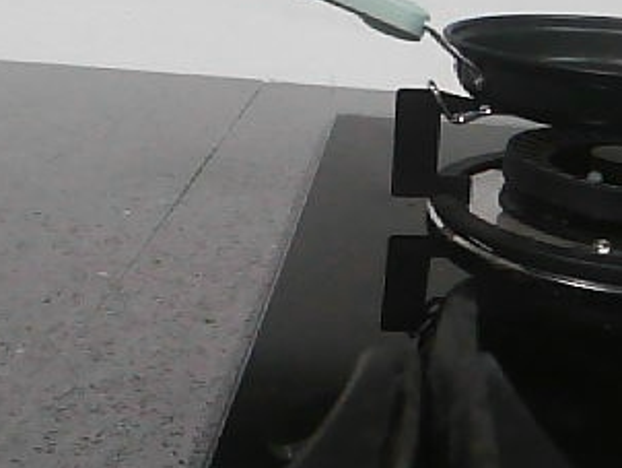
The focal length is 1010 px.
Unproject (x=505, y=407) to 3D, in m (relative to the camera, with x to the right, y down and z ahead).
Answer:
(0.020, 0.018, 0.104)

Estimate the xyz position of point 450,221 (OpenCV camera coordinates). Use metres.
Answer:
(0.061, -0.005, 0.438)

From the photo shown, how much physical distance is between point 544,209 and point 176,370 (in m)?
0.178

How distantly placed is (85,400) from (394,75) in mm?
463

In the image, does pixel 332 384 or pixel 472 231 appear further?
pixel 472 231

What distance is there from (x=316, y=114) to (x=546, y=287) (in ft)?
0.970

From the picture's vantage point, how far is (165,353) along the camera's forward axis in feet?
1.149

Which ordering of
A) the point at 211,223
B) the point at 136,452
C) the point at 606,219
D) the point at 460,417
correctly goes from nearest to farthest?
the point at 460,417 < the point at 136,452 < the point at 606,219 < the point at 211,223

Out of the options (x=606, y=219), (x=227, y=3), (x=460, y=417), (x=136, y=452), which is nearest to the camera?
(x=460, y=417)

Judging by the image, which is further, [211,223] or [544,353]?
[211,223]

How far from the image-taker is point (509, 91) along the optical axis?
41.6 centimetres

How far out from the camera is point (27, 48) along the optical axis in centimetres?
75.6

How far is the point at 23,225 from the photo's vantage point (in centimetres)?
45.8

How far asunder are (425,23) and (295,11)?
0.319m

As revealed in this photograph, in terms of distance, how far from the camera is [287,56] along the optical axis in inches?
29.04

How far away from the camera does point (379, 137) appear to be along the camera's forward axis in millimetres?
607

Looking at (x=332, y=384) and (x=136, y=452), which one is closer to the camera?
(x=136, y=452)

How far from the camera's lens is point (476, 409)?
10.3cm

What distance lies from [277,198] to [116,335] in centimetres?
15.6

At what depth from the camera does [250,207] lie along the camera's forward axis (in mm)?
490

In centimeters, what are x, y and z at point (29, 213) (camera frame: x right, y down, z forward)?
(-12.4, -1.0, 47.2)

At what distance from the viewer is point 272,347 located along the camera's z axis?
349 mm

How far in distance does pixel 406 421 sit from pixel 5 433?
0.737ft
